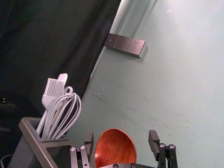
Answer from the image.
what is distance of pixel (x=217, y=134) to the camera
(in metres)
0.540 metres

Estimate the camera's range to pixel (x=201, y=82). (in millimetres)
604 millimetres

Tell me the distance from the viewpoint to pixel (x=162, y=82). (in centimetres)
68.9 centimetres

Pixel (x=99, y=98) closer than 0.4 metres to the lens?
No

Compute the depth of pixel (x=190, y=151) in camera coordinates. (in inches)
22.4 inches

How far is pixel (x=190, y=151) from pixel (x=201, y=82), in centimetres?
30.1 centimetres

